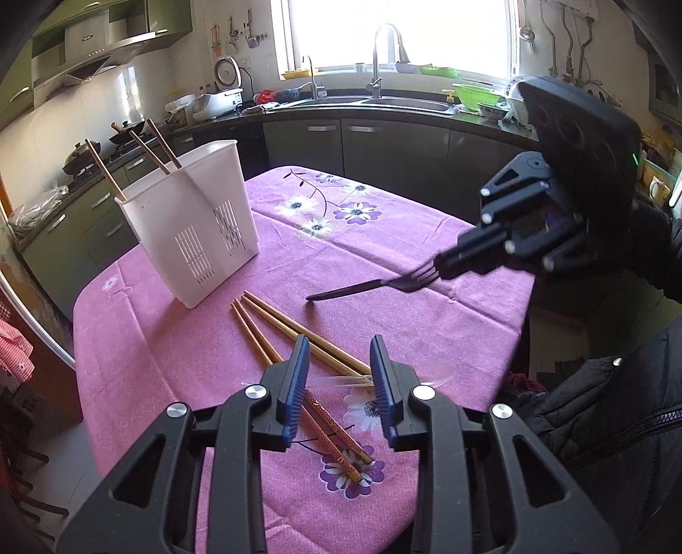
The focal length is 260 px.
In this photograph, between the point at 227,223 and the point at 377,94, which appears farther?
the point at 377,94

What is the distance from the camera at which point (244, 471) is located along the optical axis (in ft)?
0.154

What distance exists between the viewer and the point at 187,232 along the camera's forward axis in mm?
241

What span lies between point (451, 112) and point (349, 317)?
92.1 centimetres

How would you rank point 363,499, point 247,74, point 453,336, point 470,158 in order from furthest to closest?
point 247,74
point 470,158
point 453,336
point 363,499

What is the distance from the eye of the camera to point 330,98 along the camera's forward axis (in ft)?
3.902

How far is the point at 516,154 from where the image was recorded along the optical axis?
0.629 meters

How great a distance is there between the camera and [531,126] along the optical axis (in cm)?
69.2

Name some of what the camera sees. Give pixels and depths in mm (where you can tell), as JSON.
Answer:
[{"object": "white caddy", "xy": [191, 222], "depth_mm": 241}, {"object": "clear spoon", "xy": [430, 370]}, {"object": "black fork", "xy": [371, 287]}]

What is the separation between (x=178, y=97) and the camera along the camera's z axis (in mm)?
1530

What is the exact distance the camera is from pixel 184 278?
261 millimetres

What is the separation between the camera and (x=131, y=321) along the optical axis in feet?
0.898

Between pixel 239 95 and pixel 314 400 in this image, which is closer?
pixel 314 400

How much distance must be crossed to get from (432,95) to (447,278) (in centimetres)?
135.2

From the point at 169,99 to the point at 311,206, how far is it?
7.556 feet

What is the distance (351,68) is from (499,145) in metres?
1.101

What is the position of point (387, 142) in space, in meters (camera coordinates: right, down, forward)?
(0.175, -0.489, 0.835)

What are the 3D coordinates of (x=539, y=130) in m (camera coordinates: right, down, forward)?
(0.138, -0.102, 0.118)
